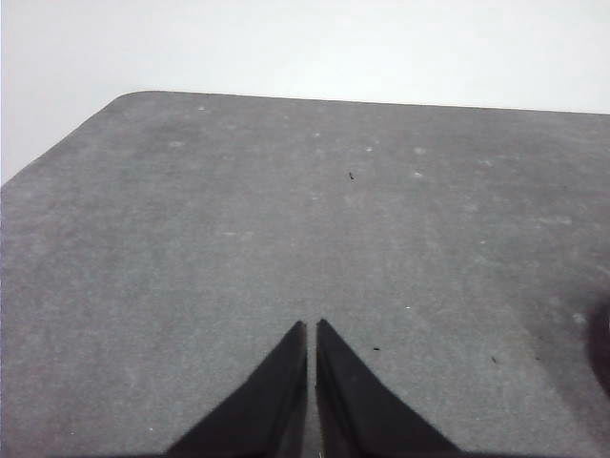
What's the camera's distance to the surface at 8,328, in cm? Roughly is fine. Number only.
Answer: 27
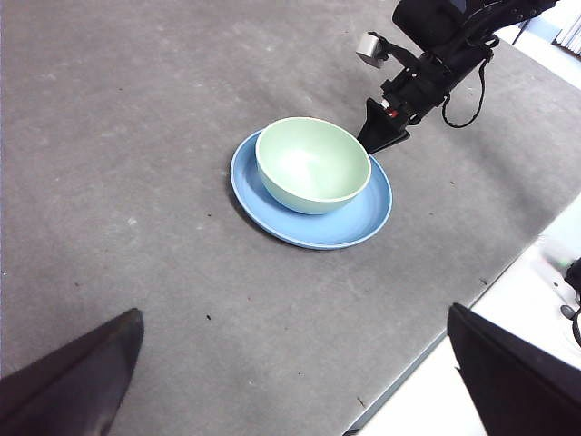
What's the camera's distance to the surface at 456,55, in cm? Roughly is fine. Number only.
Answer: 45
